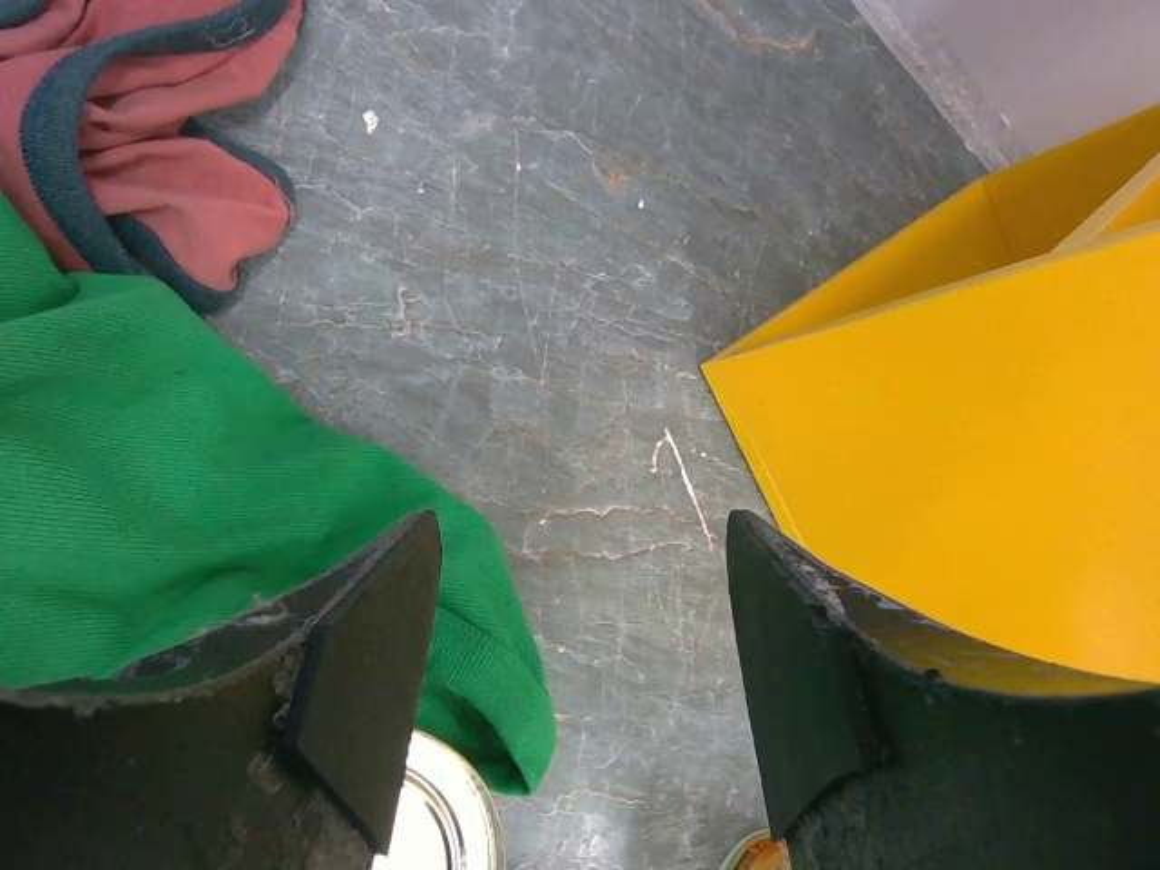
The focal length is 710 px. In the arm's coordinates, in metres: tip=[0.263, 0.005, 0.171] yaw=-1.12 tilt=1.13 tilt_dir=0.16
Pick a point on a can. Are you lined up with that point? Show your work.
Can: at (448, 829)
Where the gripper would land if it went straight down: (375, 541)
Offset right in the image ≈ -0.005 m, after correcting for the viewing angle (in raw pixels, the point is right of the landing spot)
Offset up in the image ≈ -0.077 m
Image right, in the arm's axes = (cos(yaw), sin(yaw)) = (cos(-1.12), sin(-1.12)) = (0.436, -0.900)
Image up, in the arm's axes = (-sin(yaw), cos(yaw)) = (0.900, 0.436)
Move = offset right * image right + offset up * image up = -0.005 * (0.436, -0.900) + (-0.077) * (0.900, 0.436) = (-0.071, -0.029) m
New position = tip + move = (0.263, 0.005) + (-0.071, -0.029) = (0.192, -0.024) m
Length of the move = sqrt((-0.071)^2 + (-0.029)^2) = 0.077 m
Lined up (within 0.02 m)? 0.077 >= 0.02, so no
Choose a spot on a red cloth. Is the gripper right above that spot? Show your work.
Red cloth: at (214, 209)
Where the gripper would land if it went straight down: (375, 541)
Offset right in the image ≈ -0.069 m
Offset up in the image ≈ 0.111 m
Image right, in the arm's axes = (cos(yaw), sin(yaw)) = (cos(-1.12), sin(-1.12)) = (0.436, -0.900)
Image up, in the arm's axes = (-sin(yaw), cos(yaw)) = (0.900, 0.436)
Move = offset right * image right + offset up * image up = -0.069 * (0.436, -0.900) + 0.111 * (0.900, 0.436) = (0.070, 0.110) m
New position = tip + move = (0.263, 0.005) + (0.070, 0.110) = (0.333, 0.115) m
Length of the move = sqrt(0.070^2 + 0.110^2) = 0.130 m
Lined up (within 0.02 m)? 0.130 >= 0.02, so no
